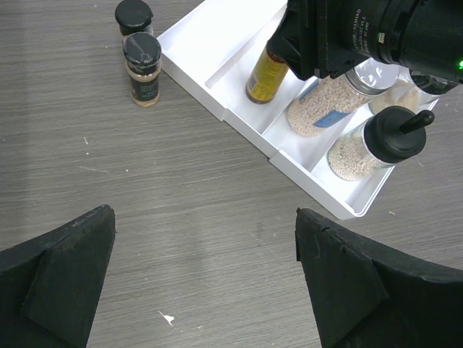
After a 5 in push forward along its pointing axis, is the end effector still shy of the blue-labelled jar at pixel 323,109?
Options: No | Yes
Yes
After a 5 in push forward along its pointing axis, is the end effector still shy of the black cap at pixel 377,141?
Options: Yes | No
Yes
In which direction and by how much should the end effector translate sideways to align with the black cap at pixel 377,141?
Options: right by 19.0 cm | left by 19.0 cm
right by 19.0 cm
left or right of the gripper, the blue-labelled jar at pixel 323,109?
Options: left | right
right
